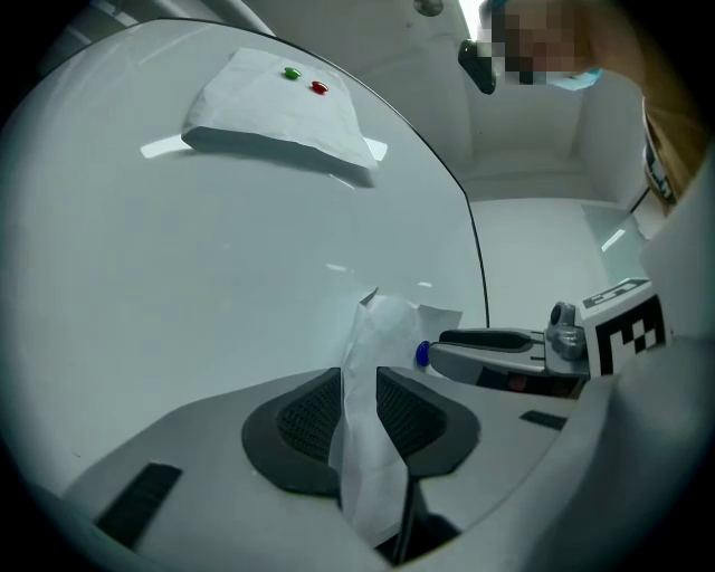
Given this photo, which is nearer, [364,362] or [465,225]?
[364,362]

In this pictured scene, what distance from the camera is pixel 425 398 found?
6.3 centimetres

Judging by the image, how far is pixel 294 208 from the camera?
0.121m

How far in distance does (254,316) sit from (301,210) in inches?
3.43

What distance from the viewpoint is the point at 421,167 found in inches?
12.44

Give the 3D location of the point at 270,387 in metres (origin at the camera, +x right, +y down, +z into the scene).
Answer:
(-0.046, 0.054, 0.075)

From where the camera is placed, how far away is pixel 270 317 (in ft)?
0.319

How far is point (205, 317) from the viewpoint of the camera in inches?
2.90

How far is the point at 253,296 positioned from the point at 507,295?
1.498 metres

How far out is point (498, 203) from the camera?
4.286ft

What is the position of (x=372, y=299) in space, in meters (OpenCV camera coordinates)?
(0.012, 0.013, 0.149)

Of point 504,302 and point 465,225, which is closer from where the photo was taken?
point 465,225

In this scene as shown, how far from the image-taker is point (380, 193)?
0.193 m

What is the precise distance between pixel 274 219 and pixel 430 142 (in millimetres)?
2340

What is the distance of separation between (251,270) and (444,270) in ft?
0.864

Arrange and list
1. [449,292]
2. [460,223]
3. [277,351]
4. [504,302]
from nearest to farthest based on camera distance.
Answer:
1. [277,351]
2. [449,292]
3. [460,223]
4. [504,302]

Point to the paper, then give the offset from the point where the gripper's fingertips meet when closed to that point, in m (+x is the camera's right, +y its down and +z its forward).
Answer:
(371, 366), offset (0.002, 0.013, 0.020)

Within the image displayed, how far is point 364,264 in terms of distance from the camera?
154 mm
